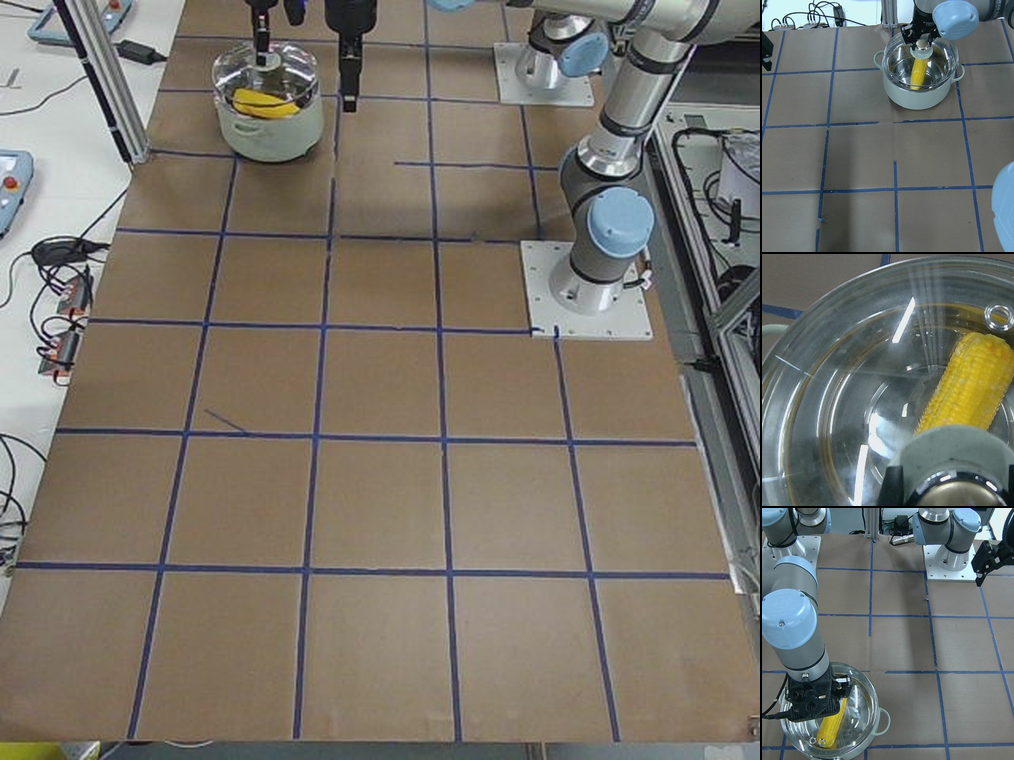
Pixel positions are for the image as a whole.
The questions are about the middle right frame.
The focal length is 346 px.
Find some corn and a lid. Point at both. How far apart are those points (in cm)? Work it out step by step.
Corn: pixel (976, 382), depth ≈ 25.0 cm
Lid: pixel (831, 427), depth ≈ 26.0 cm
Gap in the image plane ≈ 11.3 cm
Depth gap = 26.0 − 25.0 = 1.0 cm
Total distance = √(gap in the image plane² + depth gap²) = √(11.3² + 1.0²) = 11.3 cm
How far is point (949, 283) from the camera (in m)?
0.220
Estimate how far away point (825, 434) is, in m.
0.254
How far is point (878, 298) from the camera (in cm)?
22.0
